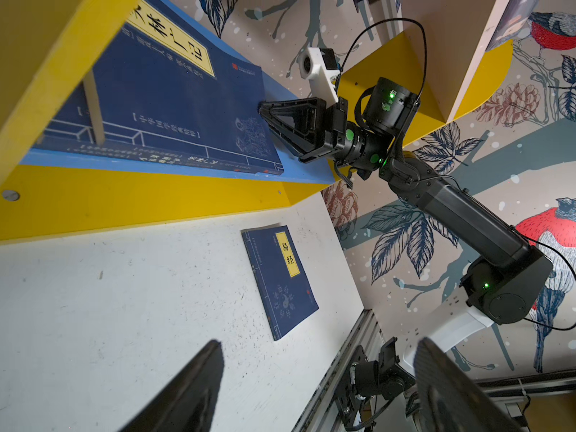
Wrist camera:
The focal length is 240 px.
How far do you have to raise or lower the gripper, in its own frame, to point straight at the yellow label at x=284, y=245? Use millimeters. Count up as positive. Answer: -209
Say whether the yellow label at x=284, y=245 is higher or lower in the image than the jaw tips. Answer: Higher.
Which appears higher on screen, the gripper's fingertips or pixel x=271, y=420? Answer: The gripper's fingertips.
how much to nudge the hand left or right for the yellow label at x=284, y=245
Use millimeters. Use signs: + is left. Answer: 67
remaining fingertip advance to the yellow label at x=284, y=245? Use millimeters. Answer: 376
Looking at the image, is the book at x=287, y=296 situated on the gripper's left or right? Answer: left
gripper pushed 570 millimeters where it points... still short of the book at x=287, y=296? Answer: Nope.
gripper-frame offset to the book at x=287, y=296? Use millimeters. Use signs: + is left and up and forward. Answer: (56, -262, 292)
